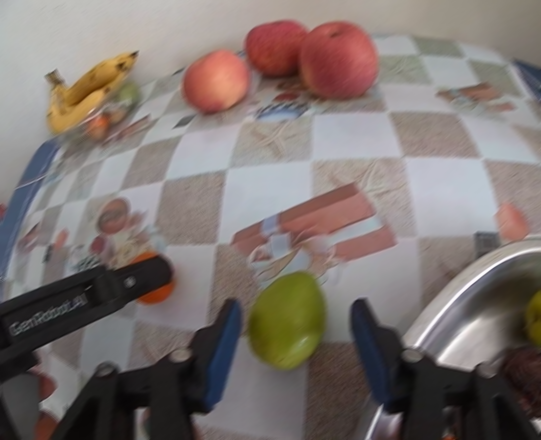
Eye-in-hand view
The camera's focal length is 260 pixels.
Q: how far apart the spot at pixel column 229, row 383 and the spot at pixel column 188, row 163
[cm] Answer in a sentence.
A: The distance from the spot at pixel column 229, row 383 to the spot at pixel column 188, row 163 is 17.7 cm.
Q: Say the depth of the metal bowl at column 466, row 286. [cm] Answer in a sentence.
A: From where the picture was taken, the metal bowl at column 466, row 286 is about 9.4 cm away.
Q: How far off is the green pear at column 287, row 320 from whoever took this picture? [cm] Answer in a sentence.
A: The camera sees the green pear at column 287, row 320 at a depth of 11.1 cm.
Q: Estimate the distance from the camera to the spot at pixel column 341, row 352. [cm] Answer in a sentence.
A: The camera is separated from the spot at pixel column 341, row 352 by 12.5 cm.
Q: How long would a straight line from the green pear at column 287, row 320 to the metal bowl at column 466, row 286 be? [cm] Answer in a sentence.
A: The Euclidean distance from the green pear at column 287, row 320 to the metal bowl at column 466, row 286 measures 8.6 cm.
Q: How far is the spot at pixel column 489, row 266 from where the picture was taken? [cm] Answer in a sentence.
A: The spot at pixel column 489, row 266 is at a depth of 9.4 cm.
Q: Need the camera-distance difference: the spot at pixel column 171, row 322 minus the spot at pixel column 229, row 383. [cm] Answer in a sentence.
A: The camera's distance to the spot at pixel column 171, row 322 is greater than its distance to the spot at pixel column 229, row 383 by 2.9 cm.
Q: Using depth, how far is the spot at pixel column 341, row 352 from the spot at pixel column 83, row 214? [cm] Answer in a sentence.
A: Going straight from the spot at pixel column 341, row 352 to the spot at pixel column 83, row 214 covers 29.5 cm.
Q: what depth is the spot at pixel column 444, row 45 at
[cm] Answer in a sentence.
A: The camera sees the spot at pixel column 444, row 45 at a depth of 22.6 cm.
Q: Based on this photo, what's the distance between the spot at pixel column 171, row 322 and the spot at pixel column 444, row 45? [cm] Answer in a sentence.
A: As the crow flies, the spot at pixel column 171, row 322 to the spot at pixel column 444, row 45 is 41.4 cm.
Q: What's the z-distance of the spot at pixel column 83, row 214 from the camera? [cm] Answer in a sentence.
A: The z-distance from the camera to the spot at pixel column 83, row 214 is 24.9 cm.
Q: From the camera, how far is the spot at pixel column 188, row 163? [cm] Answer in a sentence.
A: The spot at pixel column 188, row 163 is at a depth of 22.2 cm.
